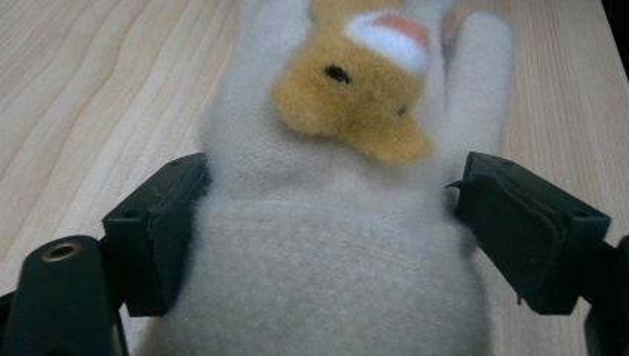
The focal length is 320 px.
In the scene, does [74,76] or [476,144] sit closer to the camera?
[476,144]

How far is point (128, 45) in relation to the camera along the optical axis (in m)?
0.143

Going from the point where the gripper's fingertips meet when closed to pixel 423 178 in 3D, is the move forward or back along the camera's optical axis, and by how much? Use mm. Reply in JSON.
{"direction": "back", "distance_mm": 20}

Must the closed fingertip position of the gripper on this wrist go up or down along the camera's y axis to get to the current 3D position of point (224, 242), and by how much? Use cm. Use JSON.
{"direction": "down", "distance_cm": 1.8}

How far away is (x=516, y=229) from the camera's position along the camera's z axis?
0.237ft

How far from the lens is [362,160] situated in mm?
75

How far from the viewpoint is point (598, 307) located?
60mm

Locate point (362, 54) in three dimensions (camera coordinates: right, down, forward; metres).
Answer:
(0.011, -0.028, 0.072)

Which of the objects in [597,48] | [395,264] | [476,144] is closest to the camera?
[395,264]

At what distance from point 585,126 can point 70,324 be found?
18.3 cm

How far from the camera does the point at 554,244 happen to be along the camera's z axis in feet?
0.204

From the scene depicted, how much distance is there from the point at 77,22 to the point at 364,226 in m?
0.168

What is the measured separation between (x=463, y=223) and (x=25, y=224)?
13.7cm

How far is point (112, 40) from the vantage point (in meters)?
0.144

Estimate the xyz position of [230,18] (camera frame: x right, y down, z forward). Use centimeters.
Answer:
(-4.1, -7.8, 15.5)

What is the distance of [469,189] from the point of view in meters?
0.089

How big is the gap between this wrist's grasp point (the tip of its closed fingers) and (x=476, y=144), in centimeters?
5.1

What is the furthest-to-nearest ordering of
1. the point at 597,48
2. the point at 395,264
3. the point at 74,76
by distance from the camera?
1. the point at 597,48
2. the point at 74,76
3. the point at 395,264

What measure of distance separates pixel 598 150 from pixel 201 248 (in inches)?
6.22

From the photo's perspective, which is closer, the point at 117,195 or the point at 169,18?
the point at 117,195

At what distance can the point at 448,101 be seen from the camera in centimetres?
11.7

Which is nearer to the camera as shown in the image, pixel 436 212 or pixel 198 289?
pixel 198 289

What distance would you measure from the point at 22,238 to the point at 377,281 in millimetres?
113

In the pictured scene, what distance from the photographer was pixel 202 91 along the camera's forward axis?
0.438 feet

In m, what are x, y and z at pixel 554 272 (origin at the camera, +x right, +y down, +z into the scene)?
(0.048, 0.019, 0.064)

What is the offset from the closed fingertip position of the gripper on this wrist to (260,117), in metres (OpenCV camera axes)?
(-0.018, -0.010, -0.031)

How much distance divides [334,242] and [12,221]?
110mm
